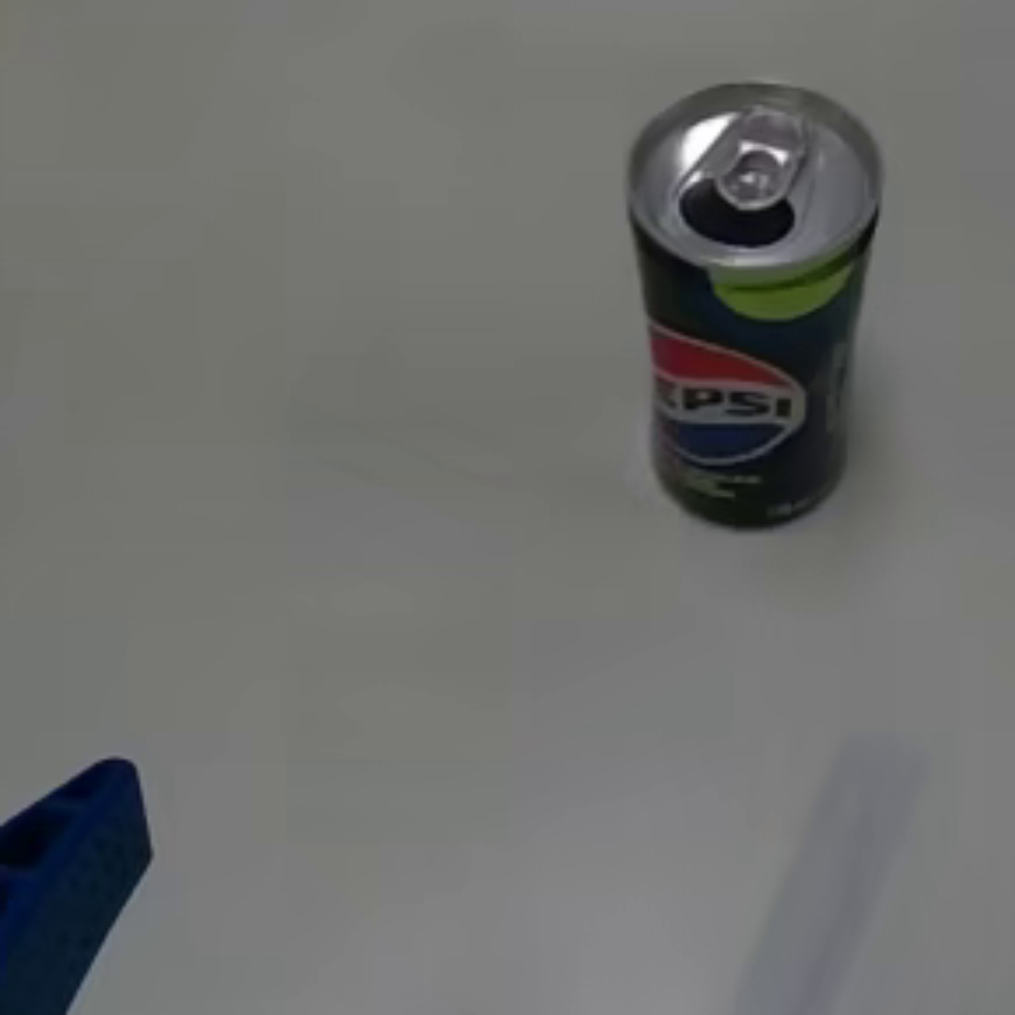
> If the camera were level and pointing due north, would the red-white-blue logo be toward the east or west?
East.
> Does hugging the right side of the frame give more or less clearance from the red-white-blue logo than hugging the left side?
Less.
